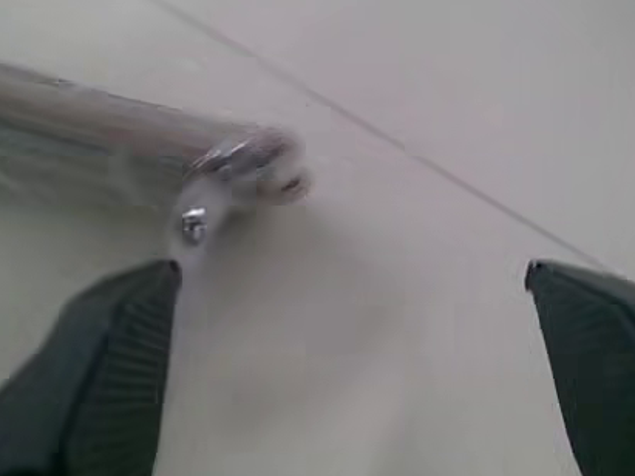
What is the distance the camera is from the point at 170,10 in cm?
32.0

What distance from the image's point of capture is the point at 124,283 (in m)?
0.081

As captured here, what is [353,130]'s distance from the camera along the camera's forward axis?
28.1cm

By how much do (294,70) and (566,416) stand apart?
0.247m

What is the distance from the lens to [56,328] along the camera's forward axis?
0.228 feet

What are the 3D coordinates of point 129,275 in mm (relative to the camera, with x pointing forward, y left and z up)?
(85, 26, -5)

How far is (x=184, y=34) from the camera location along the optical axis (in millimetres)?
309

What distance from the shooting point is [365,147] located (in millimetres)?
274

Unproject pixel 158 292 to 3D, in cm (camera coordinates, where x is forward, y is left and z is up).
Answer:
(8.4, 2.2, -0.8)

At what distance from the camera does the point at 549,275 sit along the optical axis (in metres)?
0.096

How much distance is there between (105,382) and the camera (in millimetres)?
64

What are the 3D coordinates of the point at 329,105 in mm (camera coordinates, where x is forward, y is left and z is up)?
(290, -6, 63)

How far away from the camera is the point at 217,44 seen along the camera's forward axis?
308mm
